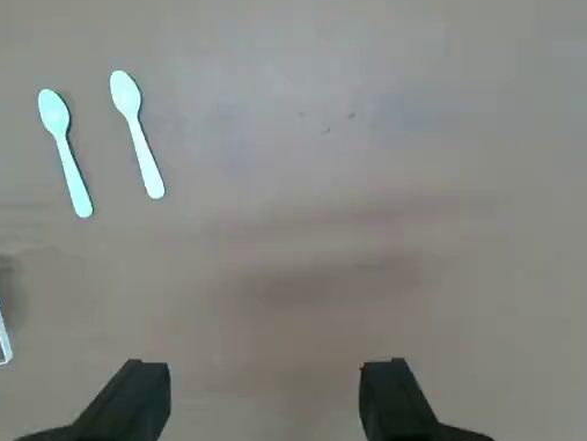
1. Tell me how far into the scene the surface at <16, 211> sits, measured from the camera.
About 571 millimeters.
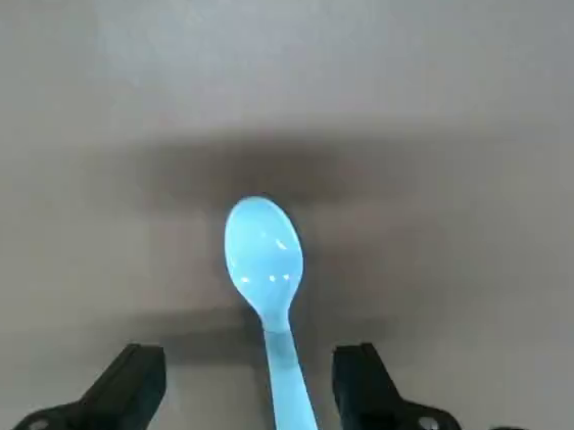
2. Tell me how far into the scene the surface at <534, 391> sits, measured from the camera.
About 193 millimeters.
